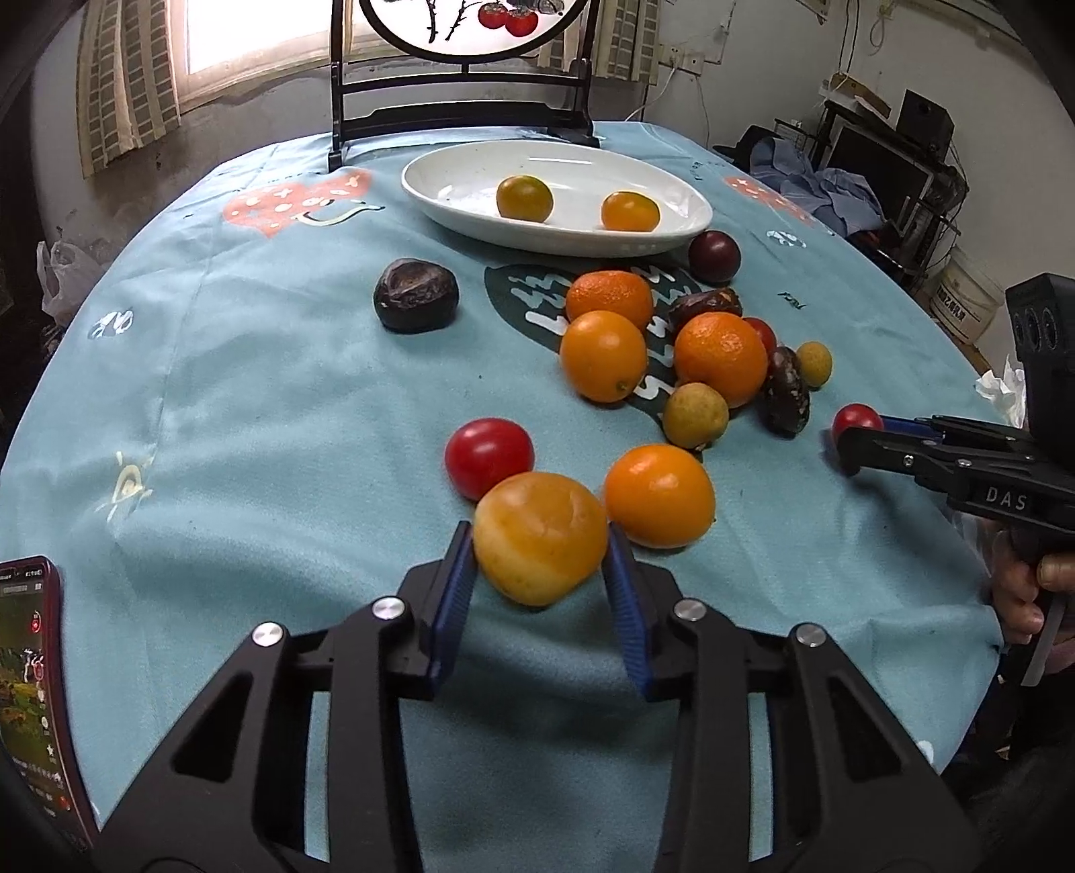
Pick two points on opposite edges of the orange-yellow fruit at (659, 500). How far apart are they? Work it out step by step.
True size ≈ 3.4 cm
Edge pixels: (659, 444), (659, 548)
Size in the image = 548 − 444 = 104 px
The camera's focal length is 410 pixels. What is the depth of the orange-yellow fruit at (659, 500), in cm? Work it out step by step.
Distance = focal length × true size / size in the image = 410 × 3.4 / 104 = 13.4 cm
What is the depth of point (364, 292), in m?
0.22
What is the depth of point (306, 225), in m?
0.27
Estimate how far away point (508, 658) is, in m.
0.10
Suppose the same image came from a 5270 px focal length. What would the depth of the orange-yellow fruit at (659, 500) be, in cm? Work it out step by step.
Distance = focal length × true size / size in the image = 5270 × 3.4 / 104 = 172.3 cm
